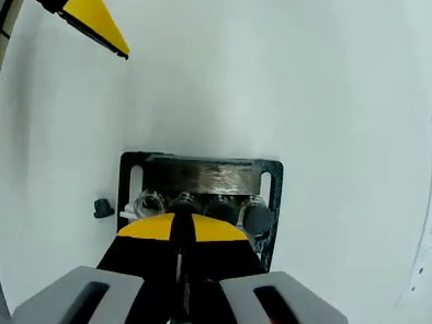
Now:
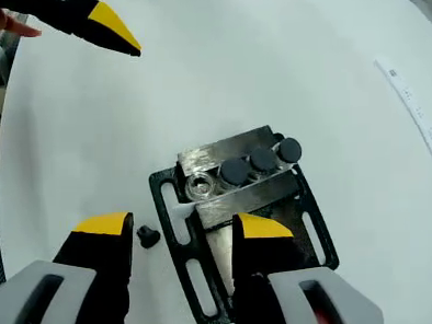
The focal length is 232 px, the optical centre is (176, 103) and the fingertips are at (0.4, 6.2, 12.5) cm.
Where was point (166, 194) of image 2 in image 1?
[133, 176]
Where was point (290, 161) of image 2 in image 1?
[251, 232]
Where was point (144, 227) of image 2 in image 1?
[102, 200]
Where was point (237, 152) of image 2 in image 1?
[204, 188]
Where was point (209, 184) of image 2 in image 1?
[161, 210]
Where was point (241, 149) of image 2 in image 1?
[211, 187]
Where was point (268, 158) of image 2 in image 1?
[229, 216]
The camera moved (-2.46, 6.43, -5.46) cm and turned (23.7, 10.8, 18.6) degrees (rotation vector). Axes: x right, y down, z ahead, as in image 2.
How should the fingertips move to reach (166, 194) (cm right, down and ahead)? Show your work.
Match in image 1: (133, 176)
Lens distortion: small
Corrected for the turn = (133, 176) rotated by (-23.7, -10.8, -18.6) degrees = (120, 336)
Shift in y = 336 - 194 = 142 px
Pixels from centre = 336 - 103 = 233 px
Depth = (focal length * move down - pixels from centre * move ahead) / shift = (232 * 6.43 - 233 * (-5.46)) / 142 = (1491.76 - (-1272.18)) / 142 = 2763.94 / 142 = 19.5 cm
Right of the camera: about -0.9 cm
Down from the camera: about 8.0 cm
From the fingertips = (right, down, depth) - fingertips = (-0.9, 8.0, 19.5) - (0.4, 6.2, 12.5) = (-1.3, 1.8, 7.0) cm
Between the fingers? no
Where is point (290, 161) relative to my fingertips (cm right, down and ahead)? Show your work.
Match in image 1: (251, 232)
Lens distortion: large, but it mostly cancels out here
Corrected for the turn = (251, 232) rotated by (-23.7, -10.8, -18.6) degrees = (290, 347)
Shift in y = 347 - 161 = 186 px
Pixels from centre = 347 - 103 = 244 px
Depth = (focal length * move down - pixels from centre * move ahead) / shift = (232 * 6.43 - 244 * (-5.46)) / 186 = (1491.76 - (-1332.24)) / 186 = 2824 / 186 = 15.2 cm
Right of the camera: about 8.3 cm
Down from the camera: about 4.2 cm
From the fingertips = (right, down, depth) - fingertips = (8.3, 4.2, 15.2) - (0.4, 6.2, 12.5) = (7.9, -2.0, 2.7) cm
Between the fingers? no
